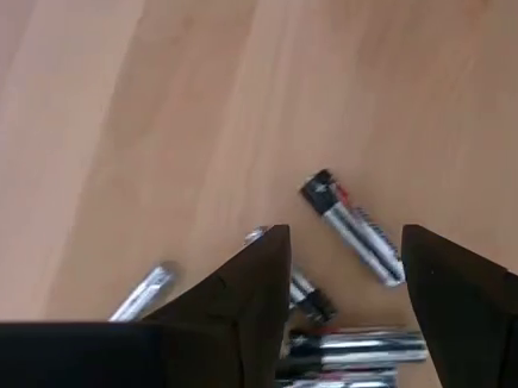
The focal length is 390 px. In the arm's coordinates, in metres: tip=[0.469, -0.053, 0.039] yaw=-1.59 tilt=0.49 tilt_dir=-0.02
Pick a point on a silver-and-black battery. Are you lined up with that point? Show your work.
Silver-and-black battery: at (324, 192)
Going straight down, the gripper lands at: (343, 242)
Gap right in the image: about -0.007 m
Gap up in the image: about 0.018 m
Image right, in the arm's axes = (cos(yaw), sin(yaw)) = (cos(-1.59), sin(-1.59)) = (-0.019, -1.000)
Image up, in the arm's axes = (-sin(yaw), cos(yaw)) = (1.000, -0.019)
Move = gap right * image right + gap up * image up = -0.007 * (-0.019, -1.000) + 0.018 * (1.000, -0.019) = (0.018, 0.007) m
Goal = tip + move = (0.469, -0.053) + (0.018, 0.007) = (0.487, -0.046) m
Distance to move = sqrt(0.018^2 + 0.007^2) = 0.019 m
Lined up (within 0.02 m)? 0.019 < 0.02, so yes
